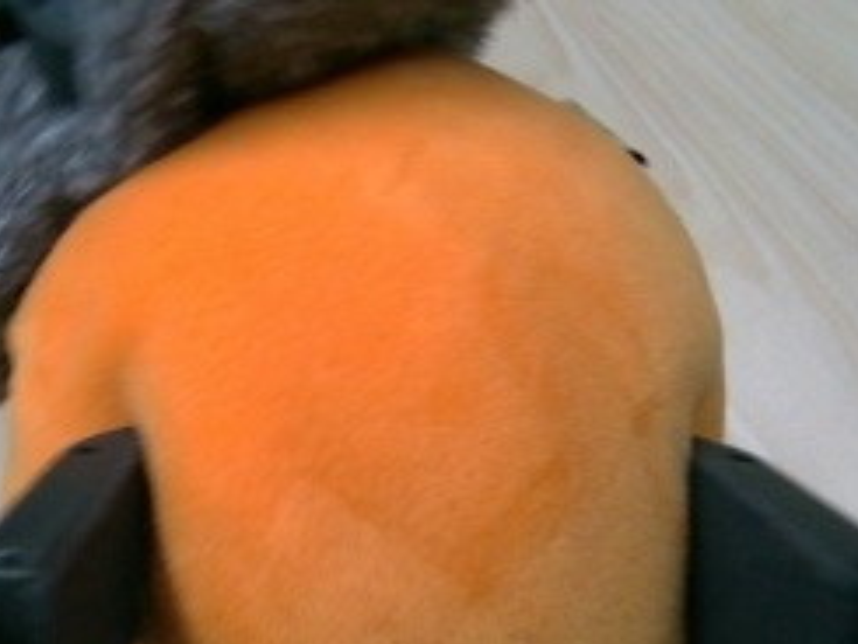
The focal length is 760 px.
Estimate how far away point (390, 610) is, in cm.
7.3
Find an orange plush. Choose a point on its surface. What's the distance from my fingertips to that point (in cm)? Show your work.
Where the fingertips would meet: pixel (385, 464), depth: about 11.2 cm
Orange plush: pixel (372, 302), depth: about 9.2 cm
Forward = object depth - fingertip depth = 9.2 - 11.2 = -2.0 cm
Right of the fingertips: about -0.3 cm
Down from the fingertips: about -2.1 cm
Distance = sqrt(forward^2 + right^2 + down^2) = sqrt((-2.0)^2 + (-0.3)^2 + (-2.1)^2) = 2.9 cm
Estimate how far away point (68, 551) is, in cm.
6.6
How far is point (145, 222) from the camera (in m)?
0.10
